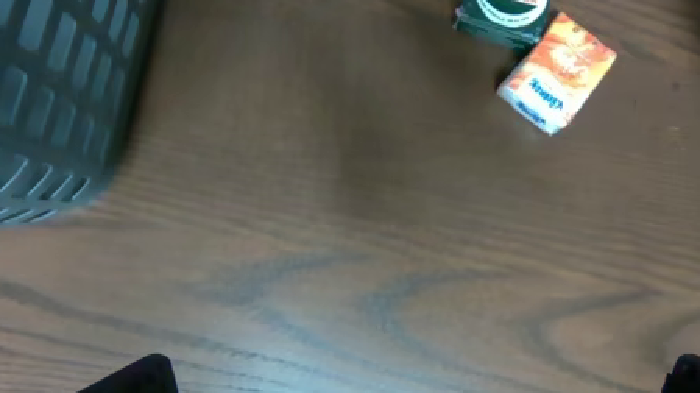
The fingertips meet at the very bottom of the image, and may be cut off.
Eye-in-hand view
Input: Please tell me the depth of the orange snack packet @ (546, 89) as seen from the camera. Report lengths in m. Format: JSON
Output: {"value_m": 0.354}
Input: Tell me the sideways offset of the orange snack packet @ (546, 89) relative to the end effector. Report lengths in m. Format: JSON Positive means right.
Output: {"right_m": 0.090}
